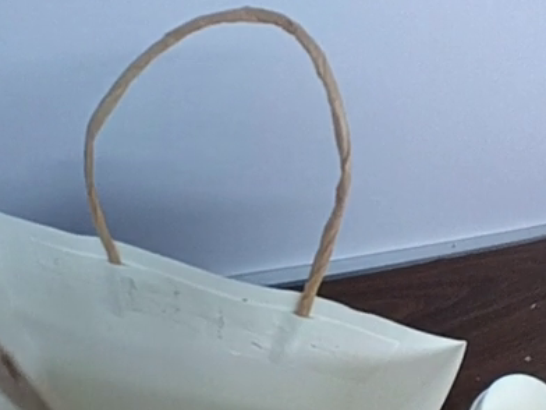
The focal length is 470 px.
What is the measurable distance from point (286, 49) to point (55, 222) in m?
0.247

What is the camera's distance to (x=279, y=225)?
1.574ft

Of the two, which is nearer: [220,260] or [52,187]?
[52,187]

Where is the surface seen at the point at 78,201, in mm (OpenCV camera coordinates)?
(-167, -5, 382)

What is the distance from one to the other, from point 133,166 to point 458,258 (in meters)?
0.424

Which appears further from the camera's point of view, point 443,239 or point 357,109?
point 443,239

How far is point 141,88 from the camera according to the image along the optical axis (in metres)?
0.334

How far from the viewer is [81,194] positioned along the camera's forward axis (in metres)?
0.377

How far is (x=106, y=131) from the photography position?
0.347m

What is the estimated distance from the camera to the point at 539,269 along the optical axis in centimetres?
58.8

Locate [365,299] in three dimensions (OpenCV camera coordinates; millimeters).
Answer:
(104, 104, 511)

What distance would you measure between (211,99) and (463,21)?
0.767 ft

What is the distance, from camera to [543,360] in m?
0.477

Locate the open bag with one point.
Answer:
[201,371]

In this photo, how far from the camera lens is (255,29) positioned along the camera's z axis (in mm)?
332

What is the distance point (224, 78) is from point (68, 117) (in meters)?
0.122

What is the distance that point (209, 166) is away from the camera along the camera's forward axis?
0.404m

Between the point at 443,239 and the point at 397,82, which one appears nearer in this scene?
the point at 397,82
